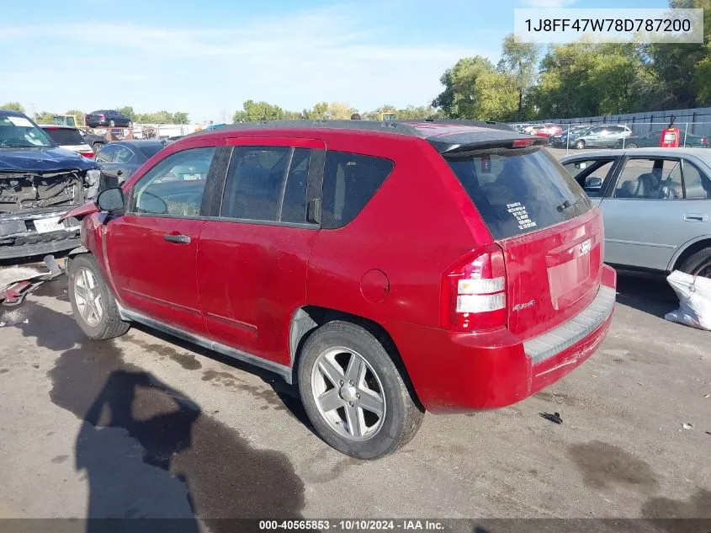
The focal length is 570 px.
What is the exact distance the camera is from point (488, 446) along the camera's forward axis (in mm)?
3438

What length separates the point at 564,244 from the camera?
315cm

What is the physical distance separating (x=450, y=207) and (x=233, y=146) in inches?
68.4

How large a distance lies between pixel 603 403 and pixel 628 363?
0.85 m

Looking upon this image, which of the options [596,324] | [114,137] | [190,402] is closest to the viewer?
[596,324]

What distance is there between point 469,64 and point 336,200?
78673mm

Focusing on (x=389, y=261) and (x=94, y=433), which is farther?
(x=94, y=433)

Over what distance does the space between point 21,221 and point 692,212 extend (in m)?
7.81

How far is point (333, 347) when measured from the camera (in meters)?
3.20

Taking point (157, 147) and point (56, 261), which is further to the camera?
point (157, 147)

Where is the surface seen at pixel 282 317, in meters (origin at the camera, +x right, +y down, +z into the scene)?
(-0.44, 0.31, 3.43)

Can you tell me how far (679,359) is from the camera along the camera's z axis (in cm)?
467

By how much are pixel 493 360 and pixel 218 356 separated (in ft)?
9.27

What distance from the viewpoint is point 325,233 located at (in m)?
3.19

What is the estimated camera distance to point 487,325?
9.04 ft

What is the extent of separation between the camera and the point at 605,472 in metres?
3.15

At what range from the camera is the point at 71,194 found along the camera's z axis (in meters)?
8.27

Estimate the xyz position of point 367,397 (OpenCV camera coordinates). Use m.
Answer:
(0.07, 0.74, 3.18)

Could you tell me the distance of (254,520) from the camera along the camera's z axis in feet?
9.21

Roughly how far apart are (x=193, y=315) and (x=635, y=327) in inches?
161

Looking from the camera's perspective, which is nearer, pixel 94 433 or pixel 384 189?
pixel 384 189

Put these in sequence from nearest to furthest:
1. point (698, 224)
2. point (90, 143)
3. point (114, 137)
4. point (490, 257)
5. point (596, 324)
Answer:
1. point (490, 257)
2. point (596, 324)
3. point (698, 224)
4. point (90, 143)
5. point (114, 137)

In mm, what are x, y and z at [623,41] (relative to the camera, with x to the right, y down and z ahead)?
(26877, -22496, 56594)
